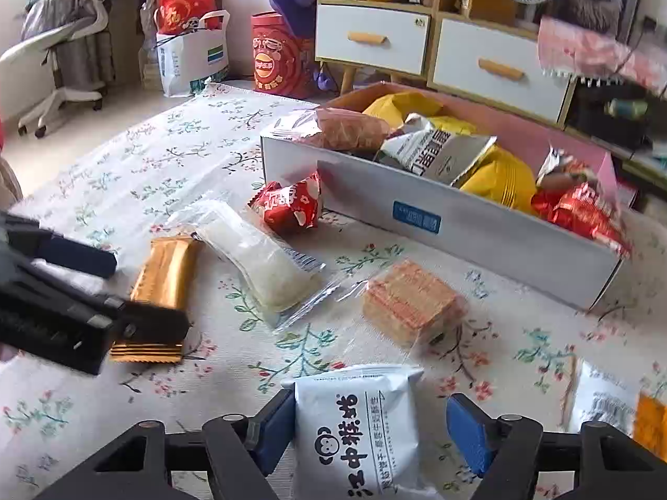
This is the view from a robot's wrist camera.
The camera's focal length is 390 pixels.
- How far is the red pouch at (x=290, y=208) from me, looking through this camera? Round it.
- 22 cm
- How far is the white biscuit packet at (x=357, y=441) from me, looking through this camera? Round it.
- 12 cm
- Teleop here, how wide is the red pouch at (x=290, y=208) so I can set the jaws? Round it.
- 3 cm
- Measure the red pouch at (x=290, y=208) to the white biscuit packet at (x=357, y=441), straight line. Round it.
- 15 cm
